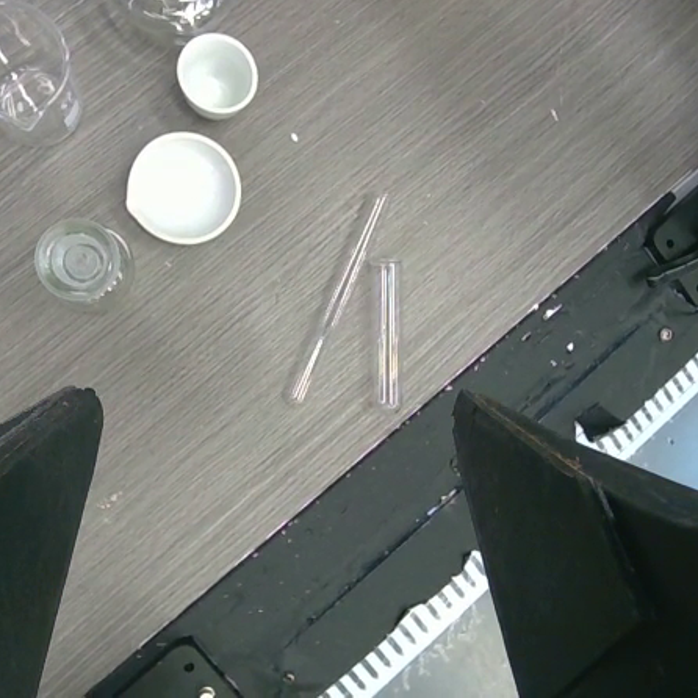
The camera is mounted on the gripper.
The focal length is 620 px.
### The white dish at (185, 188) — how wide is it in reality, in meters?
0.065

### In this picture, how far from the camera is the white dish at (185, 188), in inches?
14.3

